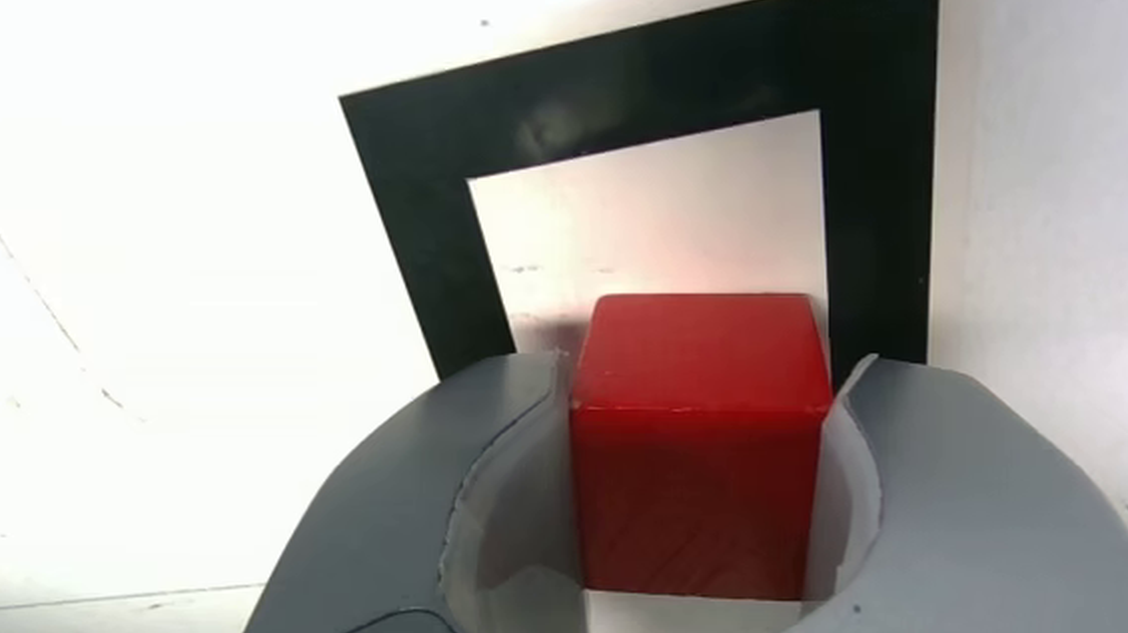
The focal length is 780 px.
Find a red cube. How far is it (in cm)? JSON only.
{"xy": [699, 404], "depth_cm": 11.4}
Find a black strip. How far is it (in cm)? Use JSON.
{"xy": [845, 48], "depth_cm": 12.3}
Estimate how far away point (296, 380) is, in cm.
16.8
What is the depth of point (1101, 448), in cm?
15.9
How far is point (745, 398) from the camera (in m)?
0.115
